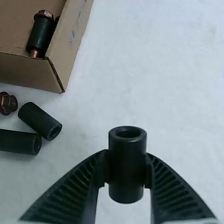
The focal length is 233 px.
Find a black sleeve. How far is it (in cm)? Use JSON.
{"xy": [127, 161], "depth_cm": 11.8}
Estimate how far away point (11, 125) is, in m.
0.207
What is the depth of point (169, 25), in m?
0.255
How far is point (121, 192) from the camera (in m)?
0.125
